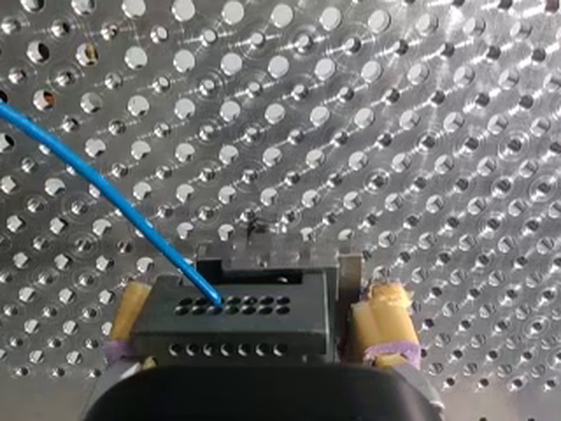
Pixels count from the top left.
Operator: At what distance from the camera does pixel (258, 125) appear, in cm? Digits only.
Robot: 24.9
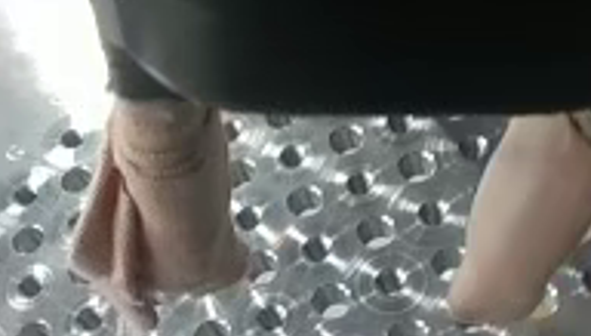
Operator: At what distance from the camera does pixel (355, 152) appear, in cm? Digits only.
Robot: 23.2
